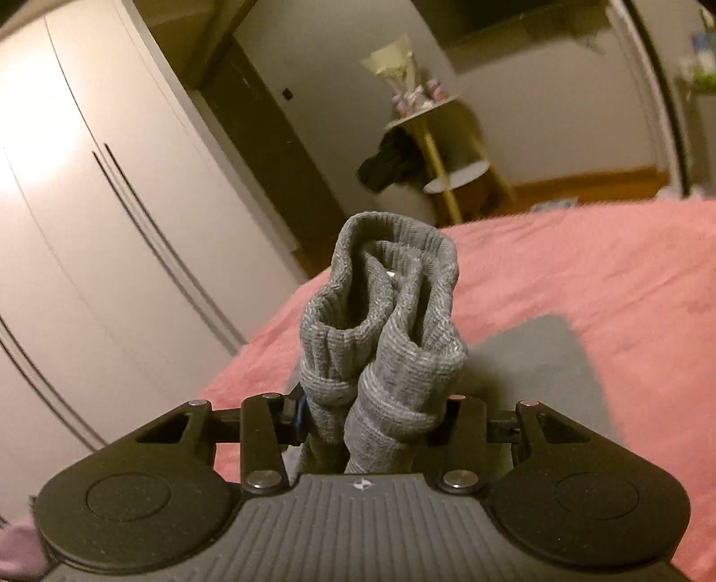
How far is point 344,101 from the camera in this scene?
2.075 metres

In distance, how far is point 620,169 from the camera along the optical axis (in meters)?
1.314

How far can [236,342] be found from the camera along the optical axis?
1.433m

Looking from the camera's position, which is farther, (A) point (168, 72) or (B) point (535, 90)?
(B) point (535, 90)

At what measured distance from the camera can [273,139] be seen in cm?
269.1

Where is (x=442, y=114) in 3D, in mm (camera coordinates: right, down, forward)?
(462, -1123, 1686)

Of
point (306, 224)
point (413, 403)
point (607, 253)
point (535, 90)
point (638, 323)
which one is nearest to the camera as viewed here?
point (413, 403)

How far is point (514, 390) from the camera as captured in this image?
245mm

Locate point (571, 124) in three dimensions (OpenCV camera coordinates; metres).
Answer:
(1.131, -0.987, 1.351)

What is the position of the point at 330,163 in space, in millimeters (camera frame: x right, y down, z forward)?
(-270, -1174, 2561)

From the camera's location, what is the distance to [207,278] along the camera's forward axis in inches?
53.03

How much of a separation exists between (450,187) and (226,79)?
253.3 cm

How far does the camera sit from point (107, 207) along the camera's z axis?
1.005 meters

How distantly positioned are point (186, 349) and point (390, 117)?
186.8 centimetres

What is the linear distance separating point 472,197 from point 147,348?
6.053 feet

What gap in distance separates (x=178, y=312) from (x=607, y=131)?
2289 millimetres

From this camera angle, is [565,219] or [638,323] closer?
[638,323]

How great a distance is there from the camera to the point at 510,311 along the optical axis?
38.1cm

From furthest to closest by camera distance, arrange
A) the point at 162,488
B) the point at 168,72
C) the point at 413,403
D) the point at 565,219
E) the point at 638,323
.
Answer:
the point at 168,72, the point at 565,219, the point at 638,323, the point at 413,403, the point at 162,488

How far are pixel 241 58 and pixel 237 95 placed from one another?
0.401 metres

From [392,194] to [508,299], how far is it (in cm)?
169.3

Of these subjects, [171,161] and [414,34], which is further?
[414,34]

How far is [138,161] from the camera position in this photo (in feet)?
3.568
